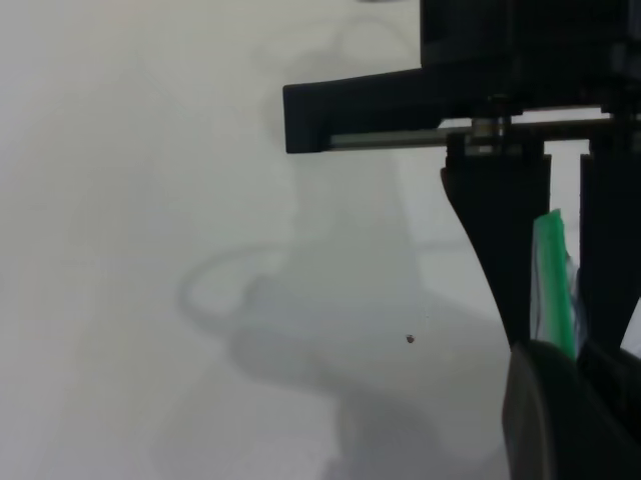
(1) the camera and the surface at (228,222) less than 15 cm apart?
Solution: nope
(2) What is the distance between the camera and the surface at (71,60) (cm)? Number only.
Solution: 35.9
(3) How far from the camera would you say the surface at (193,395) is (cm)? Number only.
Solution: 29.1
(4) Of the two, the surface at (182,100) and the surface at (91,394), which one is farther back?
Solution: surface at (182,100)
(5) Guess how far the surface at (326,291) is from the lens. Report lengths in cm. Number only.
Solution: 31.6
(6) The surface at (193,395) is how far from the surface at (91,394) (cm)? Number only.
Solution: 4.6
